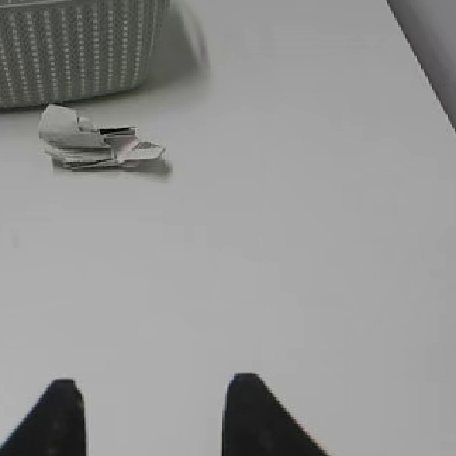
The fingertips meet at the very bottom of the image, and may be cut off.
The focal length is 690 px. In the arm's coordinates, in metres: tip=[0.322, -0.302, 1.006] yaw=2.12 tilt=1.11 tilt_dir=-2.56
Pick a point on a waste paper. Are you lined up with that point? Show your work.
Waste paper: pixel (95, 138)
Where the gripper would land if lowered straight down: below the picture
Gap right in the picture ≈ -0.048 m
Gap up in the picture ≈ 0.327 m
Picture right, in the arm's axes = (cos(yaw), sin(yaw)) = (cos(2.12), sin(2.12)) = (-0.522, 0.853)
Picture up, in the arm's axes = (-sin(yaw), cos(yaw)) = (-0.853, -0.522)
Move = gap right × picture right + gap up × picture up = -0.048 × (-0.522, 0.853) + 0.327 × (-0.853, -0.522) = (-0.254, -0.212) m
Goal = tip + move = (0.322, -0.302) + (-0.254, -0.212) = (0.068, -0.514) m
Distance to move = √((-0.254)² + (-0.212)²) = 0.331 m
Lined up (within 0.02 m)? 0.331 ≥ 0.02, so no
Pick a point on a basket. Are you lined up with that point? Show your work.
Basket: pixel (23, 41)
Where the gripper would land if lowered straight down: below the picture
Gap right in the picture ≈ -0.094 m
Gap up in the picture ≈ 0.379 m
Picture right, in the arm's axes = (cos(yaw), sin(yaw)) = (cos(2.12), sin(2.12)) = (-0.522, 0.853)
Picture up, in the arm's axes = (-sin(yaw), cos(yaw)) = (-0.853, -0.522)
Move = gap right × picture right + gap up × picture up = -0.094 × (-0.522, 0.853) + 0.379 × (-0.853, -0.522) = (-0.274, -0.278) m
Goal = tip + move = (0.322, -0.302) + (-0.274, -0.278) = (0.048, -0.580) m
Distance to move = √((-0.274)² + (-0.278)²) = 0.390 m
Lined up (within 0.02 m)? 0.390 ≥ 0.02, so no
